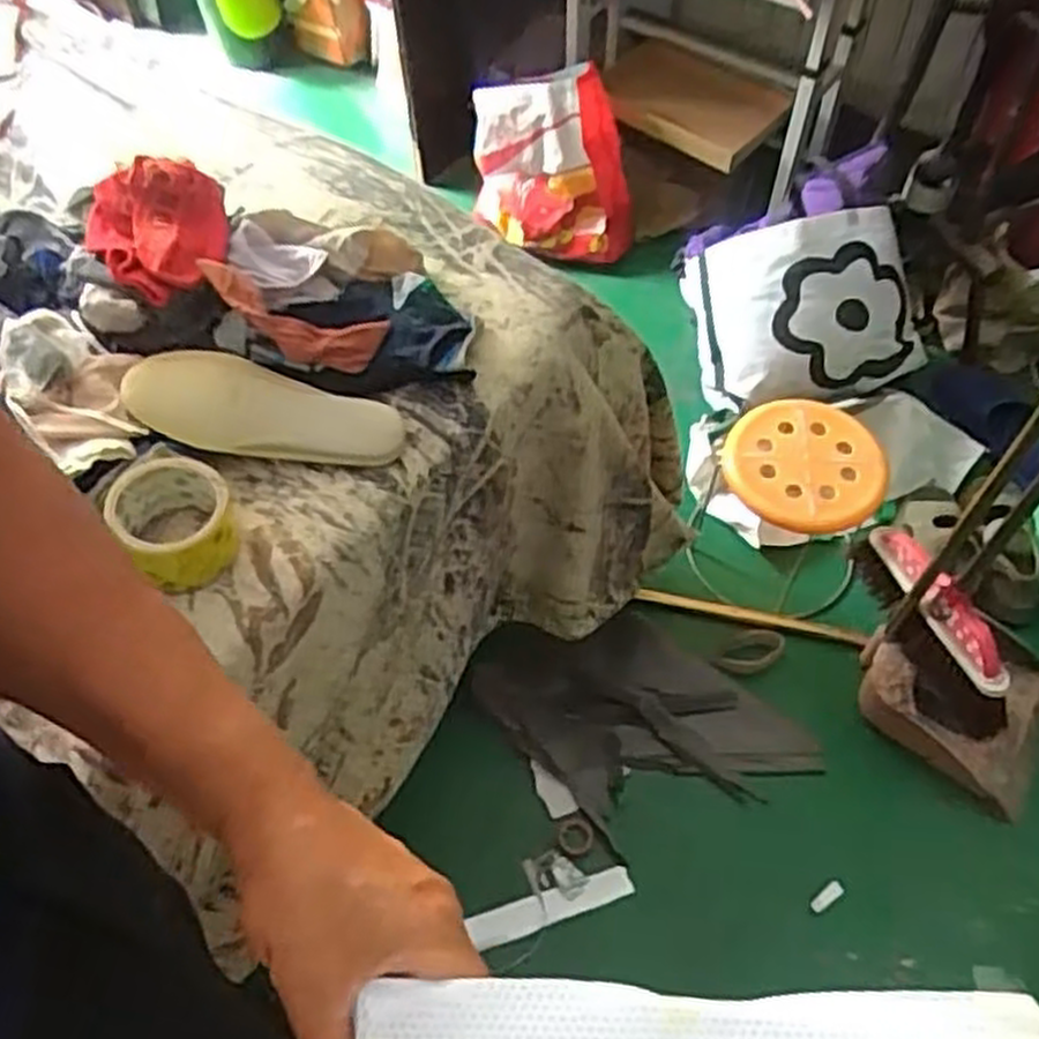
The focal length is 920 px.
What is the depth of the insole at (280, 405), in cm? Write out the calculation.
Edge pixels: (121, 380), (402, 450)
Actual size ≈ 25.3 cm
Apparent size = √((402 - 121)² + (450 - 380)²) = 290 px
Depth = focal length · actual size / apparent size = 920 · 25.3 / 290 = 80.3 cm
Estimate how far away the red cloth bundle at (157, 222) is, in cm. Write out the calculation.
Edge pixels: (157, 157), (157, 306)
Actual size ≈ 13.0 cm
Apparent size = 306 - 157 = 149 px
Depth = focal length · actual size / apparent size = 920 · 13.0 / 149 = 80.3 cm
